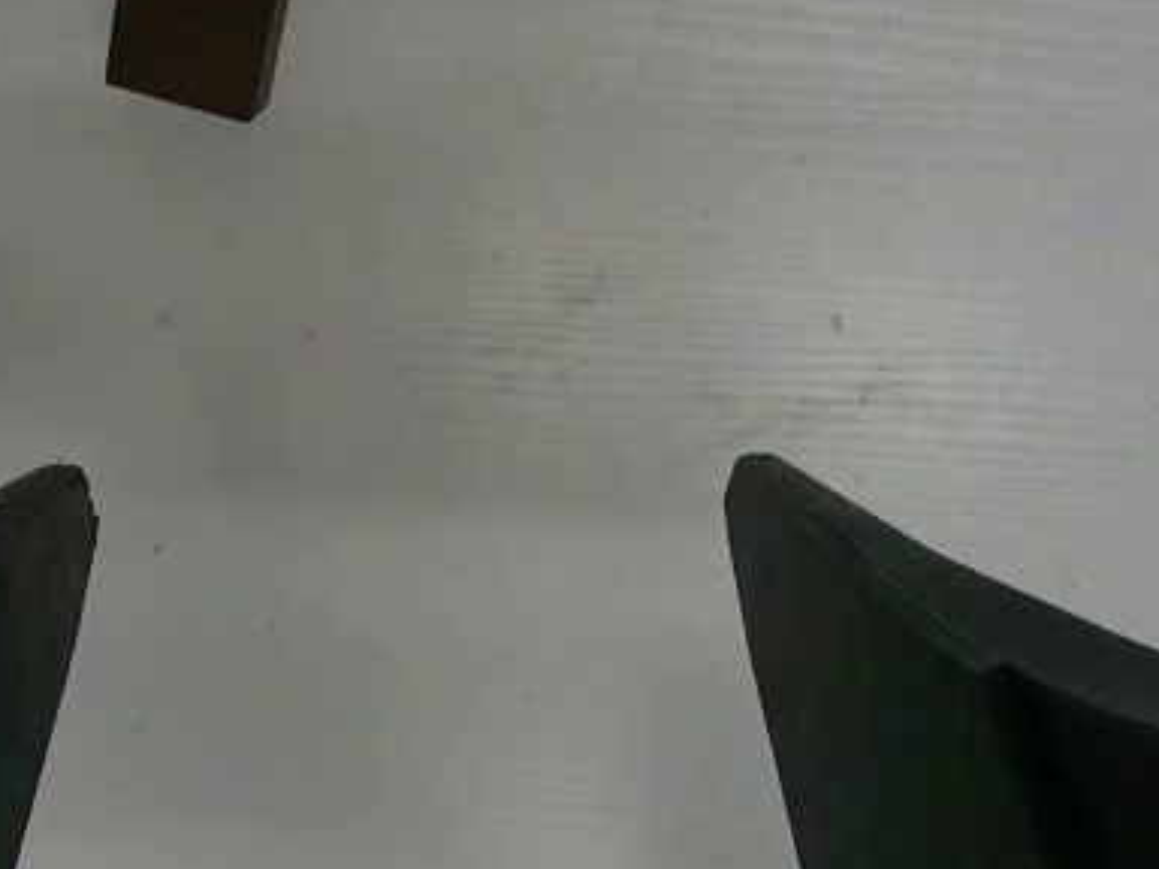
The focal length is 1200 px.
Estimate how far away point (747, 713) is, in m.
0.295
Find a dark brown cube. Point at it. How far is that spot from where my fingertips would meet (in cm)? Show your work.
Where the fingertips would meet: at (407, 486), depth ≈ 14.9 cm
Dark brown cube: at (203, 22), depth ≈ 22.2 cm
Forward = object depth − fingertip depth = 22.2 − 14.9 = 7.3 cm
Right of the fingertips ≈ -4.1 cm
Down from the fingertips ≈ -7.7 cm
Distance = √(forward² + right² + down²) = √(7.3² + (-4.1)² + (-7.7)²) = 11.4 cm
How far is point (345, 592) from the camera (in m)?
0.293
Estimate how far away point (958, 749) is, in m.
0.082
